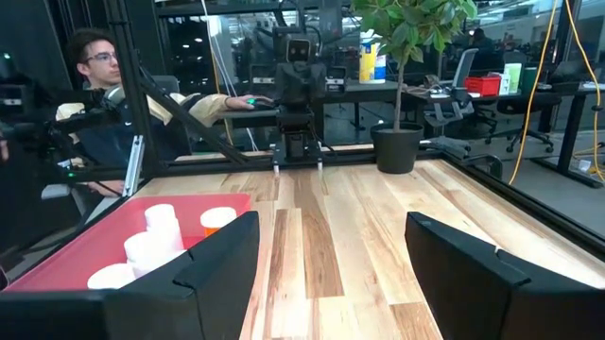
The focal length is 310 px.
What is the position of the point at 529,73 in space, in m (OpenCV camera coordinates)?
(1.667, -0.729, 2.278)

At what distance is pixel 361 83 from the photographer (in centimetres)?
130.1

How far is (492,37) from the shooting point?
3259 millimetres

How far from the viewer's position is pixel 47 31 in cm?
222.3

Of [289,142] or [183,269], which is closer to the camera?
[183,269]

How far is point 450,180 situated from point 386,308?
405 millimetres

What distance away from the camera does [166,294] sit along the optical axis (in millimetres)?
55

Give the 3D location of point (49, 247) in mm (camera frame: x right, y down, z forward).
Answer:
(-393, 118, 462)

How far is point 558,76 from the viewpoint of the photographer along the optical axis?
8.197ft

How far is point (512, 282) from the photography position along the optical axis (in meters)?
0.060

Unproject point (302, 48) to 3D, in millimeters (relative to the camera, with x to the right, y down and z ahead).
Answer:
(-10, -227, 572)

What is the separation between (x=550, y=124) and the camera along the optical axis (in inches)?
133.61

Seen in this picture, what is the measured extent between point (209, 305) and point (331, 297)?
0.303m

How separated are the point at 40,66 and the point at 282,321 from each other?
2.837m

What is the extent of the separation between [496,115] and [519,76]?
1.579 meters

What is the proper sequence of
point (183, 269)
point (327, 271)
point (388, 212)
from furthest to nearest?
1. point (388, 212)
2. point (327, 271)
3. point (183, 269)

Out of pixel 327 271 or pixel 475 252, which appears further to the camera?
pixel 327 271

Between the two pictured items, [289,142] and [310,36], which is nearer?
[310,36]

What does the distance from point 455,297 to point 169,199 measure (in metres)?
0.458

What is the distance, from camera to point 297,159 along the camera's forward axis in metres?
0.770

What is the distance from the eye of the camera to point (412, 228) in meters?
0.100

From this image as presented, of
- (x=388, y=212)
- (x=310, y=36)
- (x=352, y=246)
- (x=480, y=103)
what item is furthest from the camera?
(x=480, y=103)

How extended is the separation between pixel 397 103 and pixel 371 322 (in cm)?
52.3
